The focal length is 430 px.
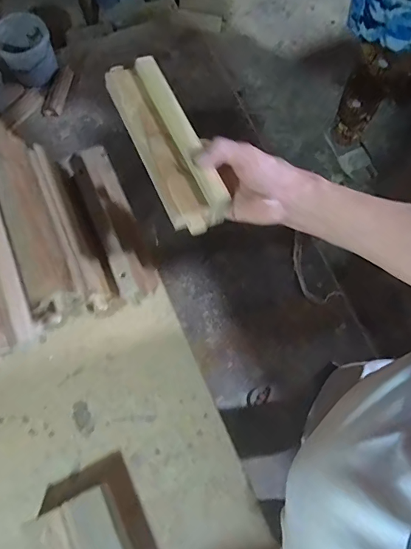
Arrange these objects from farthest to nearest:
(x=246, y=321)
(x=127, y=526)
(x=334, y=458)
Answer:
(x=246, y=321) → (x=127, y=526) → (x=334, y=458)

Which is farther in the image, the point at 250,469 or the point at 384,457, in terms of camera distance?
the point at 250,469

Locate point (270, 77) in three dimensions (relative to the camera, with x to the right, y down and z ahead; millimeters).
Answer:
(257, -773, 1699)

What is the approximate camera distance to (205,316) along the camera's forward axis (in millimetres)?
1428

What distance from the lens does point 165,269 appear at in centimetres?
144.0

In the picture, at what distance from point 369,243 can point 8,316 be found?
0.362m

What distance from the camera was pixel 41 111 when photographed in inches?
65.00

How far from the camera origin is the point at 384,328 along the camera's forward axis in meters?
1.386

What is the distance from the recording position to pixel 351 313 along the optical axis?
4.621ft

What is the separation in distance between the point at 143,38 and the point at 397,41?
114.8cm

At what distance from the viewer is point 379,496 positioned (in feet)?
0.910

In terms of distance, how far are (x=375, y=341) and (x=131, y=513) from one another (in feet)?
3.555

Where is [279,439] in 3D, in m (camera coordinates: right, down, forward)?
(0.220, 0.486, 1.277)

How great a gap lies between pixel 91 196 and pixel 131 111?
5.81 inches

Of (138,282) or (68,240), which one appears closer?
(68,240)

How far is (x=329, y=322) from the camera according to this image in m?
1.422

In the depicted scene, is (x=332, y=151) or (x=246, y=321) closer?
(x=246, y=321)

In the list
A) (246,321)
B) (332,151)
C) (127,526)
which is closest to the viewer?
(127,526)

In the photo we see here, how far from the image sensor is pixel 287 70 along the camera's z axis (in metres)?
1.694

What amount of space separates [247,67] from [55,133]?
795mm

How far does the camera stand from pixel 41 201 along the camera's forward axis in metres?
0.494

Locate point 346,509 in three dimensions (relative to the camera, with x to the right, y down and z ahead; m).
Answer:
(0.097, 0.162, 0.299)

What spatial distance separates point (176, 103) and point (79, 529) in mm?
477
